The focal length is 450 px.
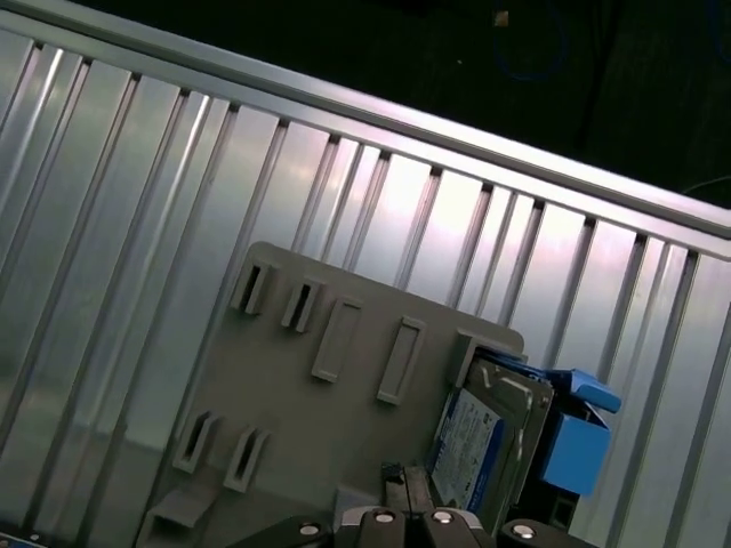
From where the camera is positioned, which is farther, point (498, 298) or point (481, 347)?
point (498, 298)

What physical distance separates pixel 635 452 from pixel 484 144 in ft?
0.817

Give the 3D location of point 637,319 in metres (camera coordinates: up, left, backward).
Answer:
(-0.029, -0.199, -0.328)

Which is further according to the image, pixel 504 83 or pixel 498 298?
pixel 504 83

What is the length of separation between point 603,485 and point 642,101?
3.796ft

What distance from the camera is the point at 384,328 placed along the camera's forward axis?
31.7 cm

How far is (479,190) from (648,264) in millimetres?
136

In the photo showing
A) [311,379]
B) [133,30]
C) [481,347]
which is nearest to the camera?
[481,347]

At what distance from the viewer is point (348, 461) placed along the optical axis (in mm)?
313

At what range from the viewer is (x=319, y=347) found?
1.041ft

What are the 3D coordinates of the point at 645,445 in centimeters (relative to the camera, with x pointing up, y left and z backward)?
(-12.0, -20.2, -32.2)

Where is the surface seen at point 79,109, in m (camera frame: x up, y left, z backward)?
(0.127, 0.214, -0.333)

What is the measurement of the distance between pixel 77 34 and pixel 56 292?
19.5 centimetres

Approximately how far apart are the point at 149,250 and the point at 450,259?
0.220 m

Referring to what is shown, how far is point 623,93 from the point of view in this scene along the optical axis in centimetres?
114.7

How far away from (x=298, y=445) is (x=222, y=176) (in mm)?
201

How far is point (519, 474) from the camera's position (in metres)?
0.175

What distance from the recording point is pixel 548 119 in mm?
1141

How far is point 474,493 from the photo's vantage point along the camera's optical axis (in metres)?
0.208

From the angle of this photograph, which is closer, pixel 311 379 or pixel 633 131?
pixel 311 379

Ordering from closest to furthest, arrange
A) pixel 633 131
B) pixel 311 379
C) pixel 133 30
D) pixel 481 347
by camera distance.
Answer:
pixel 481 347, pixel 311 379, pixel 133 30, pixel 633 131

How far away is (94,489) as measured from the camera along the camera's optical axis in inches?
12.58

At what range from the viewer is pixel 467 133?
333 millimetres
